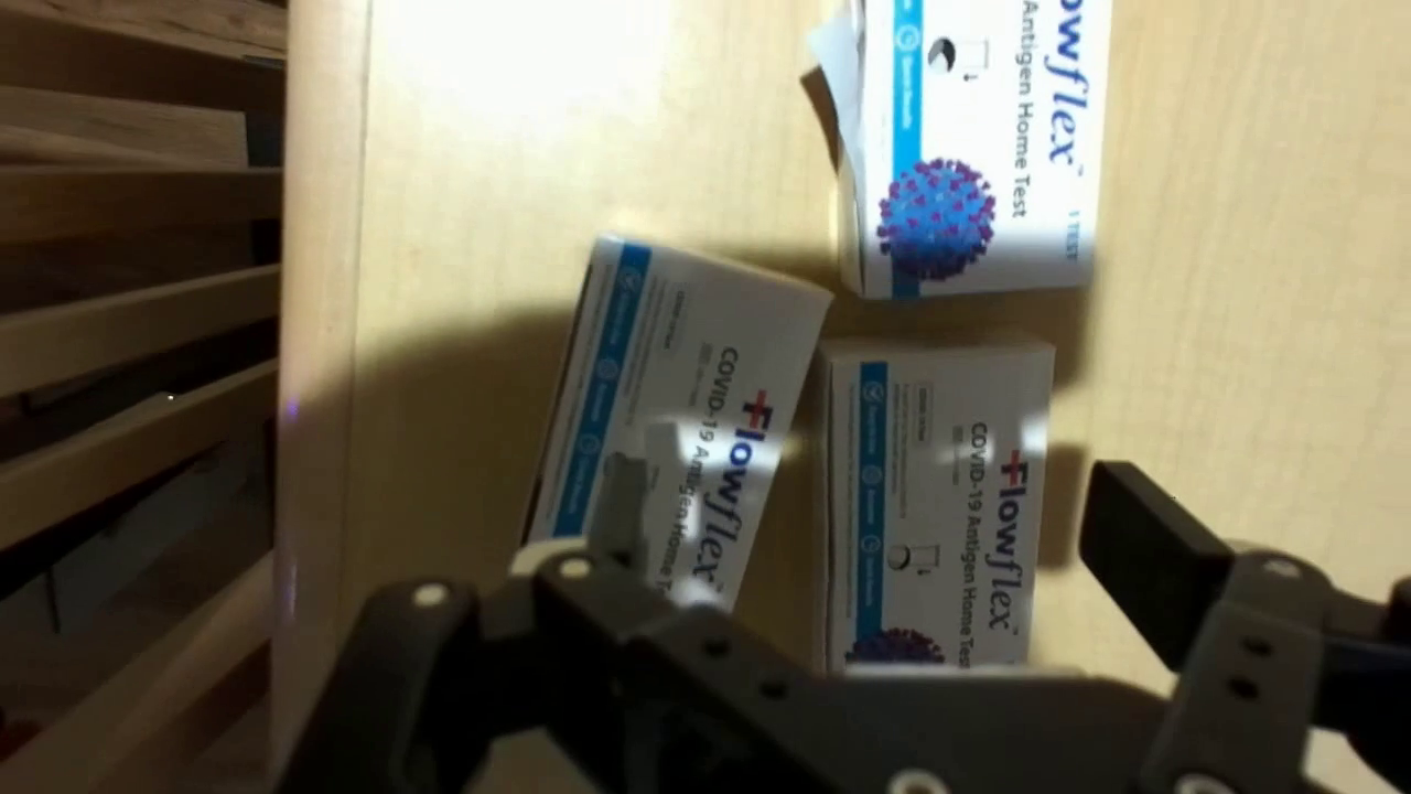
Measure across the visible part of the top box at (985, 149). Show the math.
Actual size ≈ 6.6 cm
Edge pixels: (844, 149), (1100, 149)
Size in the image = 1100 − 844 = 256 px
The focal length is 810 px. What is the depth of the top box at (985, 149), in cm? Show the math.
Distance from the camera = focal length × actual size ÷ size in the image = 810 × 6.6 ÷ 256 = 20.9 cm
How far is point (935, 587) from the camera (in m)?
0.239
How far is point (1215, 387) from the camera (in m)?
0.267
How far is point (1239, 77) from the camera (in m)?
0.240
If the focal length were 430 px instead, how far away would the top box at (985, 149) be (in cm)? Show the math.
Distance from the camera = focal length × actual size ÷ size in the image = 430 × 6.6 ÷ 256 = 11.1 cm
